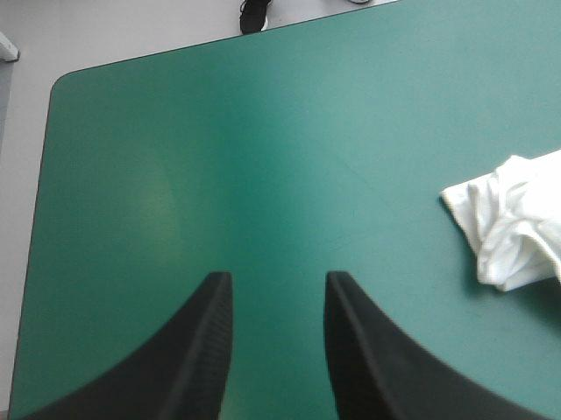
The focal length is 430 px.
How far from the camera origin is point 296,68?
1.908ft

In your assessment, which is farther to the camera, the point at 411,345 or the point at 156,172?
the point at 156,172

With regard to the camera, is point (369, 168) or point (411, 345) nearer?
point (411, 345)

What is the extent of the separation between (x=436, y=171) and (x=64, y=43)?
2028 millimetres

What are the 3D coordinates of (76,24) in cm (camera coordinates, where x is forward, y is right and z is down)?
(205.9, -94.0, -77.2)

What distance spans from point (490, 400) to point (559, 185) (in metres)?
0.46

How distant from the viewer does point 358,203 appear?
1.569 feet

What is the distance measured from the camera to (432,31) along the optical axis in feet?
1.89

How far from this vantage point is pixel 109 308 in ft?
1.54

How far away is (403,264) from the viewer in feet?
1.44

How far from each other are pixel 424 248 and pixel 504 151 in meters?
0.15

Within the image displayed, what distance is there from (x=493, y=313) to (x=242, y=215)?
270mm

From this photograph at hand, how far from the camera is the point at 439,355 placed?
397mm

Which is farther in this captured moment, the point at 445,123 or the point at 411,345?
the point at 445,123

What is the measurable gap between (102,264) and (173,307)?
0.338 ft

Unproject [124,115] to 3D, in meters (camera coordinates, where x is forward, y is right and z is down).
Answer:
(0.590, -0.206, -0.100)

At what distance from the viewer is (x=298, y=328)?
1.411 feet

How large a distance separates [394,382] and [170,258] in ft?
1.45

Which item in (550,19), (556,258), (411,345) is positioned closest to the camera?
(411,345)

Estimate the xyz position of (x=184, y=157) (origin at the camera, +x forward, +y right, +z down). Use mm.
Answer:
(544, -116, -38)

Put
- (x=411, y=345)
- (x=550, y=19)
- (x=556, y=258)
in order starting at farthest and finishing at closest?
(x=550, y=19) → (x=556, y=258) → (x=411, y=345)

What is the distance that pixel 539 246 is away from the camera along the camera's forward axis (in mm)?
411

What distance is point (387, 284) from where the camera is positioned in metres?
0.43
